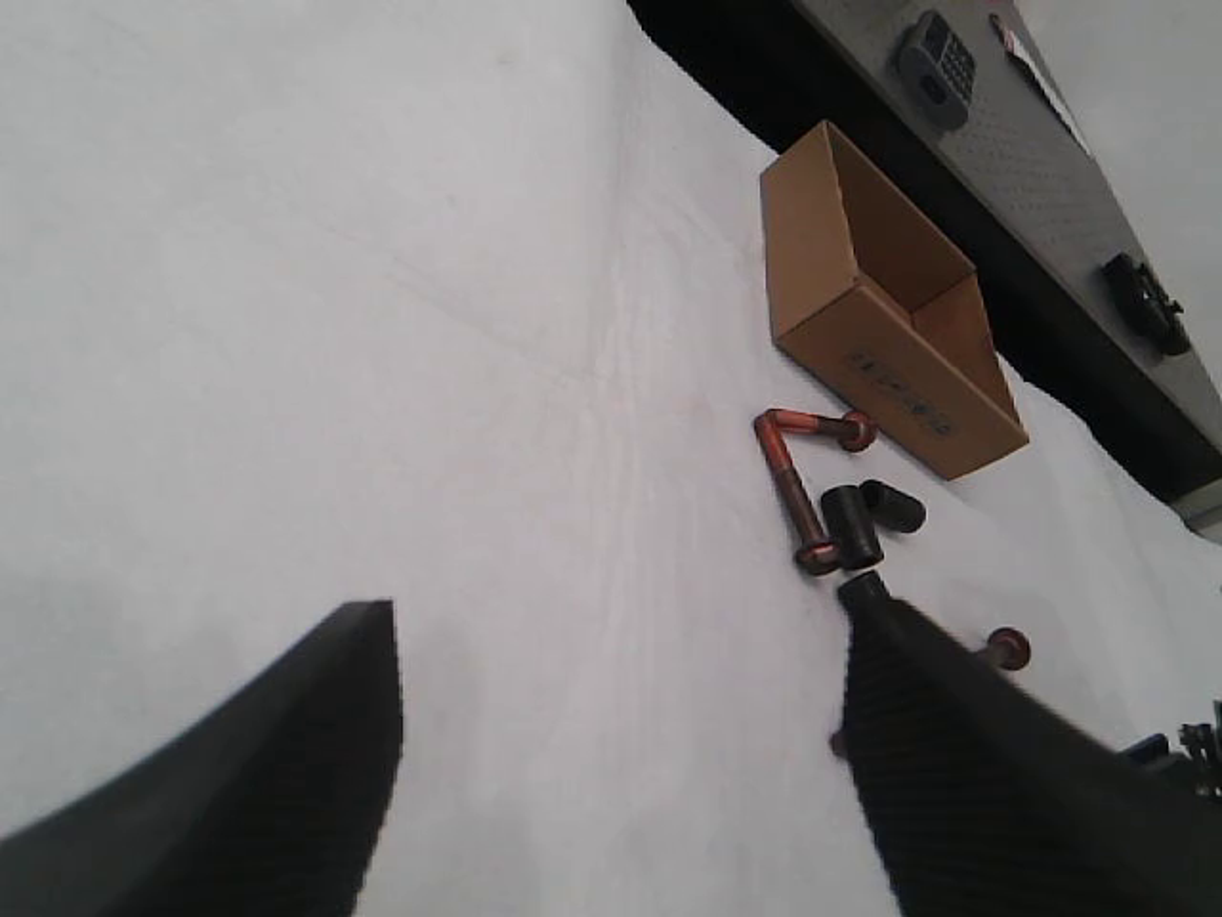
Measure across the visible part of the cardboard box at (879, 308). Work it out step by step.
Actual size ≈ 20.3 cm
Endpoints: (762, 191), (1018, 448)
Size in the image = √((1018 − 762)² + (448 − 191)²) = 363 px
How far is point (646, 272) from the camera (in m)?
0.420
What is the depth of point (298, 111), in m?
0.318
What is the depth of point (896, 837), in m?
0.103
